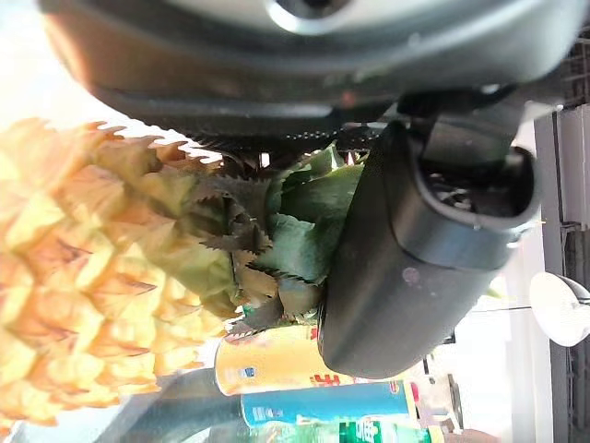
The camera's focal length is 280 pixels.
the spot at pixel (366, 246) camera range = 64 millimetres
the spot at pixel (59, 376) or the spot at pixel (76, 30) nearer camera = the spot at pixel (76, 30)
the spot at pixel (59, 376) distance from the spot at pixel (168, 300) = 33 millimetres
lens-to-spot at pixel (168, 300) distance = 81 millimetres
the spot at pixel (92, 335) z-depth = 75 millimetres
